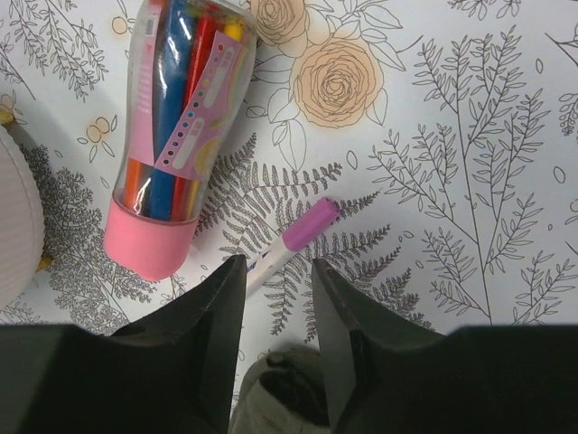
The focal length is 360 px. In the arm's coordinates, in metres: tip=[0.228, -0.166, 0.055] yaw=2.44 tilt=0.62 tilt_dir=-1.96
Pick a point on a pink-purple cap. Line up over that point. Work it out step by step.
Pink-purple cap: at (302, 231)
Spot straight below the gripper: (293, 237)
Gap right in the image ≈ 0.005 m
Gap up in the image ≈ 0.005 m
Image right, in the arm's axes = (cos(yaw), sin(yaw)) = (cos(2.44), sin(2.44)) = (-0.764, 0.645)
Image up, in the arm's axes = (-sin(yaw), cos(yaw)) = (-0.645, -0.764)
Move = gap right · image right + gap up · image up = 0.005 · (-0.764, 0.645) + 0.005 · (-0.645, -0.764) = (-0.007, -0.001) m
Goal = tip + move = (0.228, -0.166) + (-0.007, -0.001) = (0.221, -0.167) m
Length of the move = √((-0.007)² + (-0.001)²) = 0.007 m
Already lined up (within 0.02 m)? 0.007 < 0.02, so yes
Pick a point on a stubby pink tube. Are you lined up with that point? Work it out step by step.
Stubby pink tube: at (176, 145)
Spot straight below the gripper: (293, 237)
Gap right in the image ≈ -0.043 m
Gap up in the image ≈ 0.048 m
Image right, in the arm's axes = (cos(yaw), sin(yaw)) = (cos(2.44), sin(2.44)) = (-0.764, 0.645)
Image up, in the arm's axes = (-sin(yaw), cos(yaw)) = (-0.645, -0.764)
Move = gap right · image right + gap up · image up = -0.043 · (-0.764, 0.645) + 0.048 · (-0.645, -0.764) = (0.002, -0.064) m
Goal = tip + move = (0.228, -0.166) + (0.002, -0.064) = (0.230, -0.230) m
Length of the move = √(0.002² + (-0.064)²) = 0.064 m
Lined up (within 0.02 m)? 0.064 ≥ 0.02, so no
